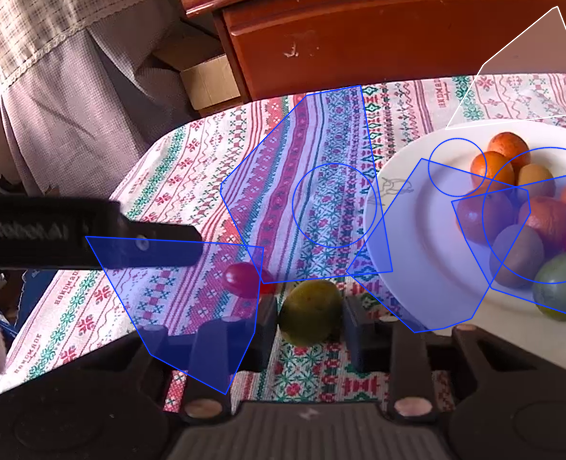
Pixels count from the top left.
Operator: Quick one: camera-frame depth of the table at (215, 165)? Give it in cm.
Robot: About 33.9 cm.
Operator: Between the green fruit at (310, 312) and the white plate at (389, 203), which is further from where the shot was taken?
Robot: The white plate.
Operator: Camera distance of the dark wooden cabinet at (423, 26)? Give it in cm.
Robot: About 27.7 cm.
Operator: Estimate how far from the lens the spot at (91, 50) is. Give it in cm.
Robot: About 42.4 cm.
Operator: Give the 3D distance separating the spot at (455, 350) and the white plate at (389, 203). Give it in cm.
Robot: About 13.7 cm.
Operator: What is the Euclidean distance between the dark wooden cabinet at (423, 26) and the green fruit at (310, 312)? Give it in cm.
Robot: About 28.9 cm.
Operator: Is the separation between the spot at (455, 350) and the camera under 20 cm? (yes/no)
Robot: Yes.
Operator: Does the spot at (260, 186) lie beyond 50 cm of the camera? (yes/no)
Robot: No.
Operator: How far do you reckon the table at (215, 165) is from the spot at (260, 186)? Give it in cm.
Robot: About 7.3 cm.
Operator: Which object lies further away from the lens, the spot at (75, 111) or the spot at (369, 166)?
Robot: The spot at (75, 111).
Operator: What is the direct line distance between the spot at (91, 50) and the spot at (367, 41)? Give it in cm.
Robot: About 39.5 cm.
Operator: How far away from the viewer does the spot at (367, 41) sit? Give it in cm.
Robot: About 30.3 cm.
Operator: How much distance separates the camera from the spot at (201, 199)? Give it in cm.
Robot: About 30.2 cm.
